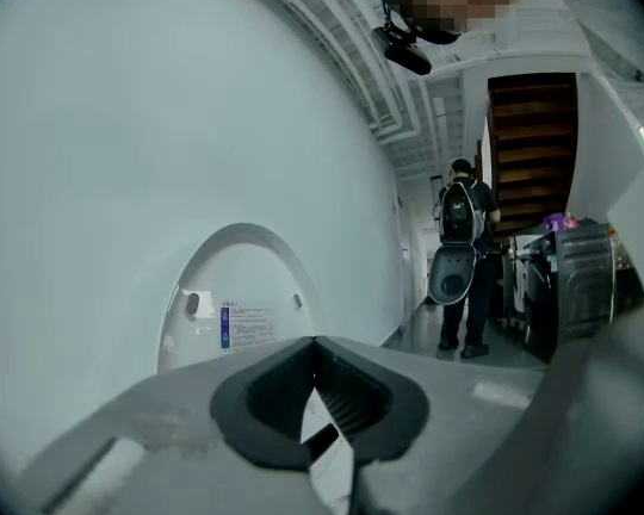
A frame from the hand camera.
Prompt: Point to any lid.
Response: 237,317

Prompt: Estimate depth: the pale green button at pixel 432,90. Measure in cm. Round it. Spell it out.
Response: pale green button not found

